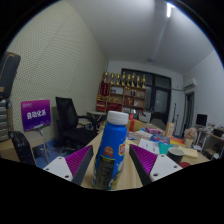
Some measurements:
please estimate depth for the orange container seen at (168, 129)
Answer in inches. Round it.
Maybe 29 in.
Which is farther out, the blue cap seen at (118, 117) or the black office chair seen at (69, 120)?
The black office chair is the more distant one.
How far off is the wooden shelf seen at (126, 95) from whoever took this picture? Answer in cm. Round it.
Close to 334 cm.
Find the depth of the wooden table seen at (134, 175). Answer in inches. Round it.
About 9 in from the camera.
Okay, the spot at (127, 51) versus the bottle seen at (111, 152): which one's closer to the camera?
Closer: the bottle seen at (111, 152)
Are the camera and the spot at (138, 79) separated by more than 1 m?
yes
